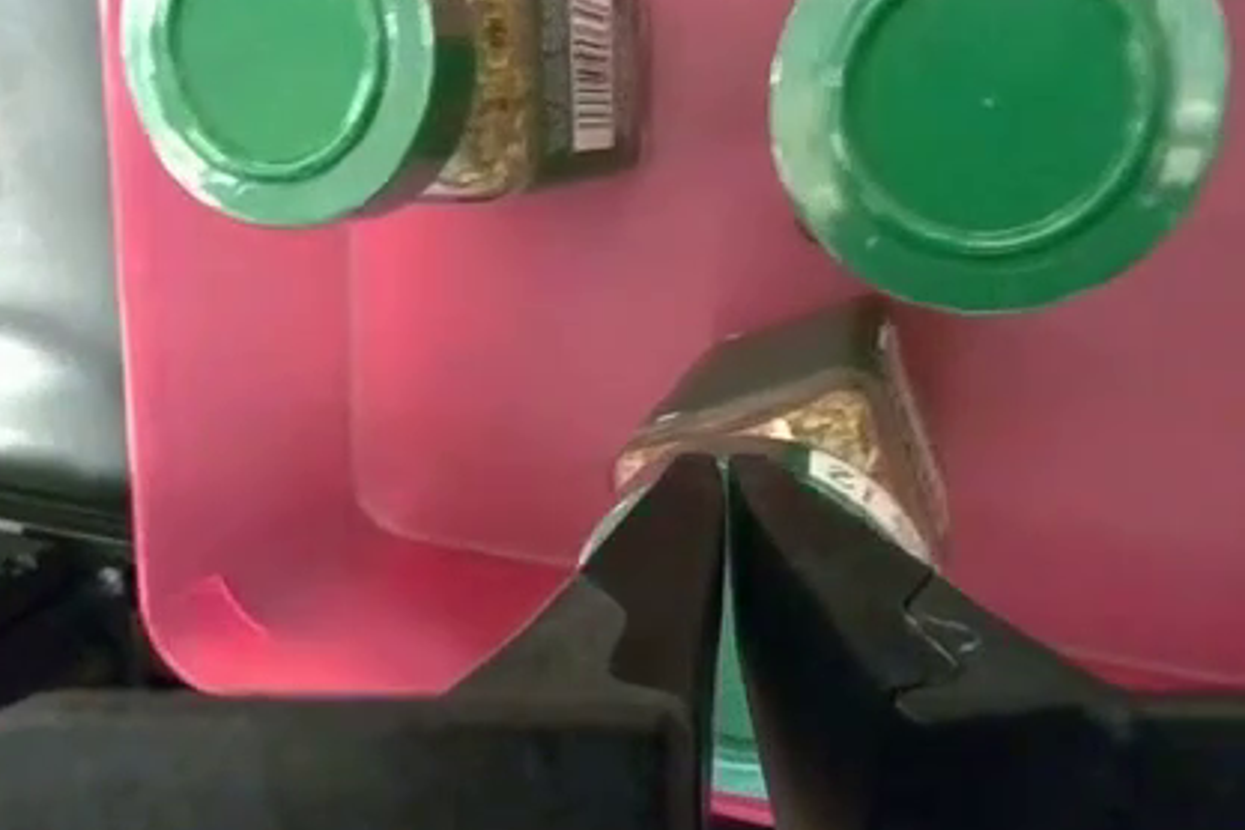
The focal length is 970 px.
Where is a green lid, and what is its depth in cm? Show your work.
Position in the image: (1001, 55)
Opposite edges: (771, 92), (1222, 92)
Span in pixels = 1222 - 771 = 451 px
Real span: about 4.4 cm
Depth = focal length * real span / span in pixels = 970 * 4.4 / 451 = 9.5 cm
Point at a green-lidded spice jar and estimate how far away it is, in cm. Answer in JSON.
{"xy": [383, 49], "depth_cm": 11.8}
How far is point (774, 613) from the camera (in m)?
0.081
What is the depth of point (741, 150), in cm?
21.9
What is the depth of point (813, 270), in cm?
22.0
